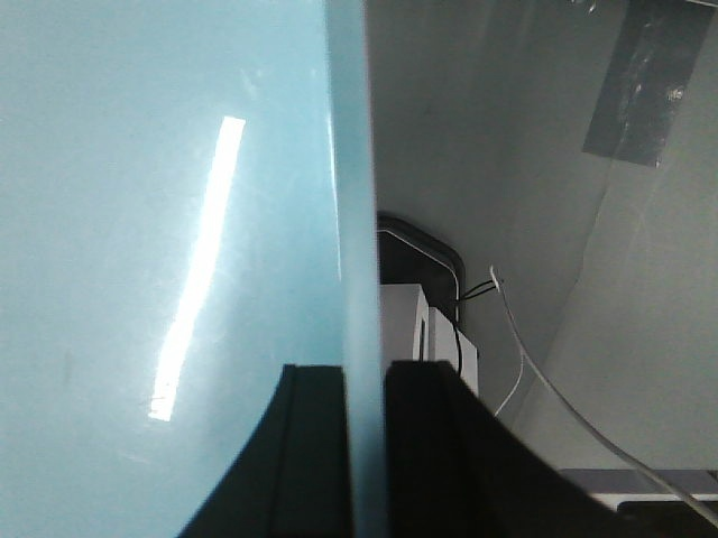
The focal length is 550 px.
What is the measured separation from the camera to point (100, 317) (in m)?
0.179

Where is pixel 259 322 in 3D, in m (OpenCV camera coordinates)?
(-0.032, 0.023, 0.178)

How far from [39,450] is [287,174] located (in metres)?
0.122

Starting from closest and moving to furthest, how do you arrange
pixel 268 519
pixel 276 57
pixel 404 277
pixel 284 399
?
1. pixel 268 519
2. pixel 284 399
3. pixel 276 57
4. pixel 404 277

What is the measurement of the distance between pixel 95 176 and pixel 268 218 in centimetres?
5.6

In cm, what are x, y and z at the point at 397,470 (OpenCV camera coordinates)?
(0.6, 3.3, 8.2)

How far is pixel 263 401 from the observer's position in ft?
0.574

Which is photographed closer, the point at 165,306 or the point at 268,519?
the point at 268,519

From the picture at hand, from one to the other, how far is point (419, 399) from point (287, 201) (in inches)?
3.55

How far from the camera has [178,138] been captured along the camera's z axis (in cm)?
17.1

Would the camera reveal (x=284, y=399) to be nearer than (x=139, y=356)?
Yes

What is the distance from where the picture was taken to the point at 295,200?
0.555 feet

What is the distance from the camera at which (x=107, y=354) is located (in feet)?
0.593

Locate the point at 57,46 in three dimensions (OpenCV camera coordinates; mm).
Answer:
(-91, -62, 166)

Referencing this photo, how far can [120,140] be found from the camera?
172 mm

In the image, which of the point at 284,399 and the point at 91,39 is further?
the point at 91,39

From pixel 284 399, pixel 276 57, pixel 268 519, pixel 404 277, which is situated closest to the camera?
pixel 268 519

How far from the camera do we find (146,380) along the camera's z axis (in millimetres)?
182

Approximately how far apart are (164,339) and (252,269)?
0.124 feet

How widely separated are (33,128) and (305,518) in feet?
0.511

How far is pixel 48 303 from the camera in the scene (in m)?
0.178

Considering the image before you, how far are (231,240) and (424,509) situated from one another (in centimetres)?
11.8

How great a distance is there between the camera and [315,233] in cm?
16.6
